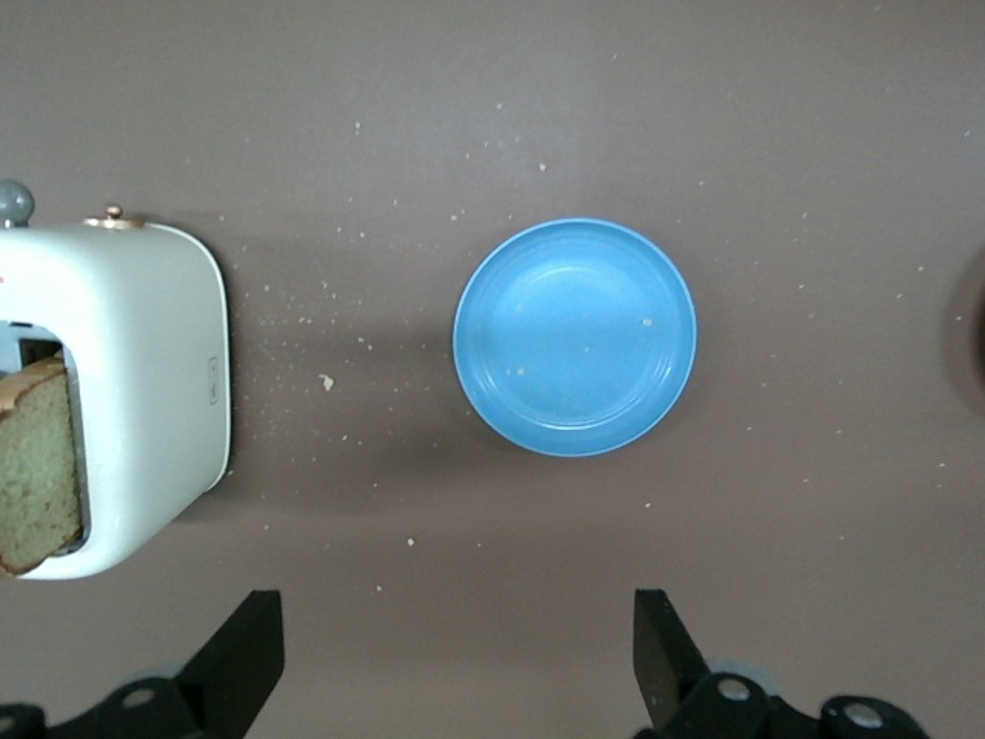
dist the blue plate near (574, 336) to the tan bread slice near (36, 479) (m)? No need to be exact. 0.38
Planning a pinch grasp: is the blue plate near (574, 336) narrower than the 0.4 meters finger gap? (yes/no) Yes.
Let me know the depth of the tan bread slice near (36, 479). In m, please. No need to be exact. 0.33
